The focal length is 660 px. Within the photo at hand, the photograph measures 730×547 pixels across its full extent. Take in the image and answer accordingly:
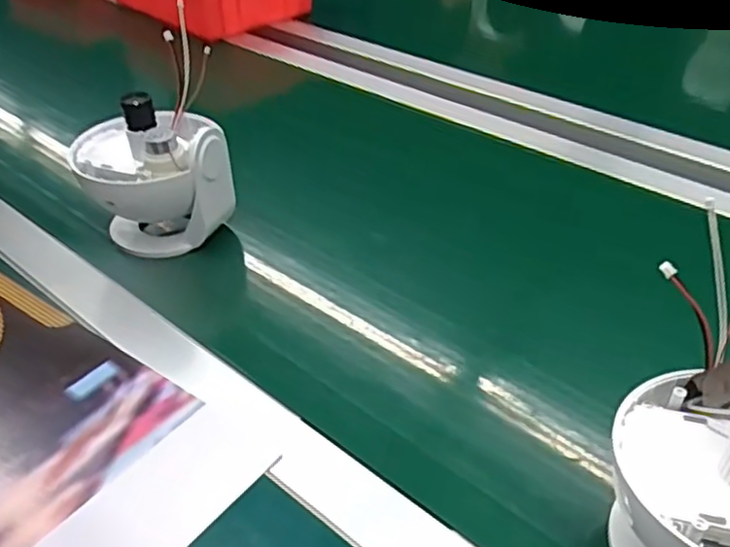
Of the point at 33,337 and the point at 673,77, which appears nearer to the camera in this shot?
the point at 33,337

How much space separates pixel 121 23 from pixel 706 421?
1.088 meters

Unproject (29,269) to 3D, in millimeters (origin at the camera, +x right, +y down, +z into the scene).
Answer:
(-266, -1, 530)

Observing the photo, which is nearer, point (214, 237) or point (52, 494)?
point (52, 494)

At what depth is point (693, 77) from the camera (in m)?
1.351

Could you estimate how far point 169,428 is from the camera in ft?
1.284

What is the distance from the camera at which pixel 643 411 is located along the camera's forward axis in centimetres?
31.8

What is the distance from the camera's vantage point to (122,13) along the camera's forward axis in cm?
112.4

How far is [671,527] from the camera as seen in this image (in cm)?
26.3

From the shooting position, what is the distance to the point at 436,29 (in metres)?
1.663

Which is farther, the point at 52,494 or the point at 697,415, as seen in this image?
the point at 52,494

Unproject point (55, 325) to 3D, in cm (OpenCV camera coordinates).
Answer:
(-22.0, 3.9, 47.2)

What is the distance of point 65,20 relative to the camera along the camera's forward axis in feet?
3.763

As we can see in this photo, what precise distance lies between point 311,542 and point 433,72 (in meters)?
0.659

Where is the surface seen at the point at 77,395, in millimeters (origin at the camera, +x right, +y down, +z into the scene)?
(-182, 79, 416)

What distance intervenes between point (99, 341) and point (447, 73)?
57.1 centimetres

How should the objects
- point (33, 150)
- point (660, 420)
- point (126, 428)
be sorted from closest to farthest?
point (660, 420) < point (126, 428) < point (33, 150)

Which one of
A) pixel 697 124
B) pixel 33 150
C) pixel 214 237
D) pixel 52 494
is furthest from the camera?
pixel 697 124

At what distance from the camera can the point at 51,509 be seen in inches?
13.79

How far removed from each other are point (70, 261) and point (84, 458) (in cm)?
22.3

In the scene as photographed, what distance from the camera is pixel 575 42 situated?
1401mm

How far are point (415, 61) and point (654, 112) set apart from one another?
0.784 metres

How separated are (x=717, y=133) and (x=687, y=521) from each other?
1277mm
